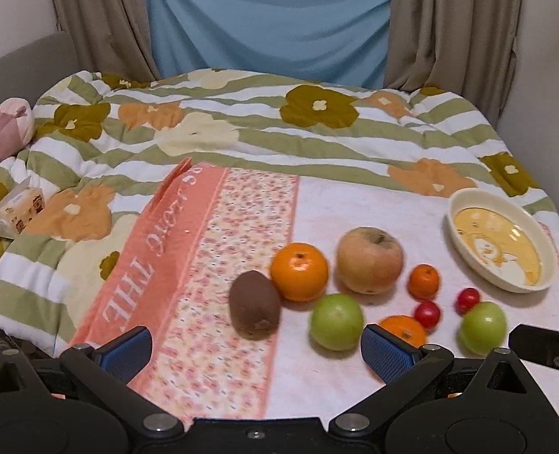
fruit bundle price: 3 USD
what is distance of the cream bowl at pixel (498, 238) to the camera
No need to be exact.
Close to 407 mm.
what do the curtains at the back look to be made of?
fabric
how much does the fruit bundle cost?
3 USD
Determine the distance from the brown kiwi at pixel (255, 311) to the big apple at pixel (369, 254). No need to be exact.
Just about 120 mm.
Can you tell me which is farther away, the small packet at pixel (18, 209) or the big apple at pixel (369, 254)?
The small packet is more distant.
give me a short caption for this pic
Fruit laid out on a bed
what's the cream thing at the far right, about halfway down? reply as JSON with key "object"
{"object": "bowl"}
